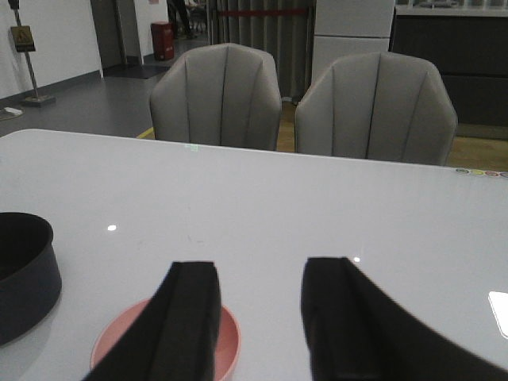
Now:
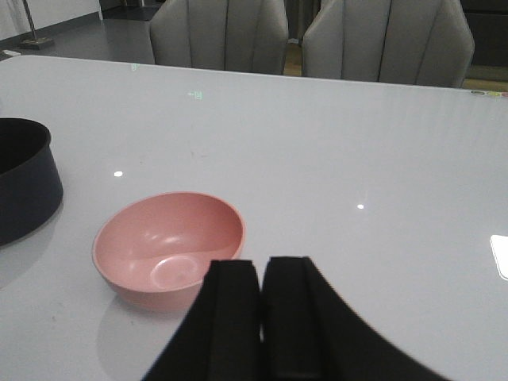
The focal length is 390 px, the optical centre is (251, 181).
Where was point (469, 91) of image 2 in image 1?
[454, 169]
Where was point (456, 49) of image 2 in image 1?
[440, 123]
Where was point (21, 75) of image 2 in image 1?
[24, 149]
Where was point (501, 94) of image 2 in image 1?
[484, 172]
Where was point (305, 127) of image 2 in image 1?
[298, 208]
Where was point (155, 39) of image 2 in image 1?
[154, 108]
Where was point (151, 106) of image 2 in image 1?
[150, 185]
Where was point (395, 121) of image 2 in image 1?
[385, 201]
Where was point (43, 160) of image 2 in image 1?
[44, 260]
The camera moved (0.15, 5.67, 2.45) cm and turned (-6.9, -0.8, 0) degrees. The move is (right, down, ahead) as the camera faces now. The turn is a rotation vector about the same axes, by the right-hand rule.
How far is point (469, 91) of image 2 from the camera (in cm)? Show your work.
In image 1: (454, 169)
Lens distortion: small
Without the rotation = (454, 169) rotated by (6.9, 0.8, 0) degrees = (463, 121)
Shift in y = 121 - 91 = 30 px
Pixels from centre = 121 - 181 = -60 px
Depth = (focal length · move down - pixels from centre · move ahead) / shift = (390 · 5.67 - (-60) · 2.45) / 30 = (2211.3 - (-147)) / 30 = 2358.3 / 30 = 78.6 cm
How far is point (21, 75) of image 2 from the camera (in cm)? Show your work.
In image 1: (24, 149)
Lens distortion: small
Without the rotation = (24, 149) rotated by (6.9, 0.8, 0) degrees = (27, 101)
Shift in y = 101 - 75 = 26 px
Pixels from centre = 101 - 181 = -80 px
Depth = (focal length · move down - pixels from centre · move ahead) / shift = (390 · 5.67 - (-80) · 2.45) / 26 = (2211.3 - (-196)) / 26 = 2407.3 / 26 = 92.6 cm
